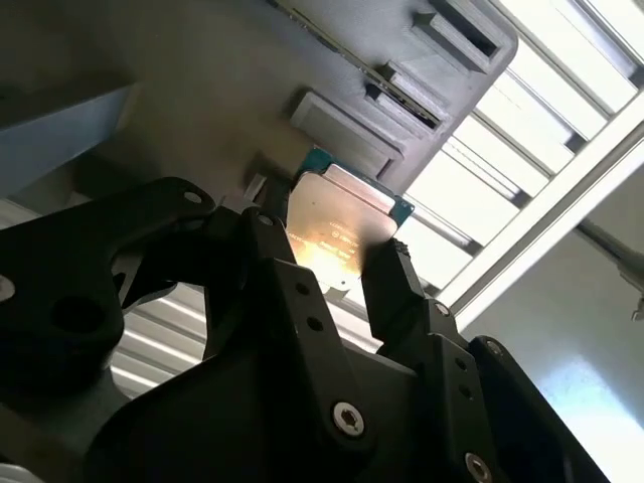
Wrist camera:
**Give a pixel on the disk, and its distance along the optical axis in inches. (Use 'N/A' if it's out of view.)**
N/A

**what's the real distance the spot at pixel column 309, row 50 to the spot at pixel column 173, row 212
[inches] Round it.**
5

**Find the cpu. Give the pixel, then the depth in inches. (Use 'N/A' if it's out of view.)**
column 337, row 226, 6 in

